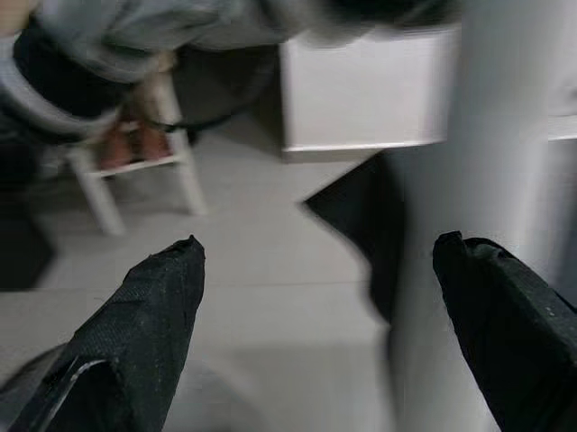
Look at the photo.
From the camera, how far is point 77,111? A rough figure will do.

~21 centimetres

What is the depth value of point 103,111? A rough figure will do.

~21 centimetres

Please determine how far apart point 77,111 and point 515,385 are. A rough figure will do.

~23 centimetres

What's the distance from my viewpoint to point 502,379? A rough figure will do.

~7 centimetres

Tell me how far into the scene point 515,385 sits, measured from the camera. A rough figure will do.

~7 centimetres

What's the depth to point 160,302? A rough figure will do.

~7 centimetres

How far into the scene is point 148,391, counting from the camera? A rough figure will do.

~7 centimetres

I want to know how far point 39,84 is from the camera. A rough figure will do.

~20 centimetres

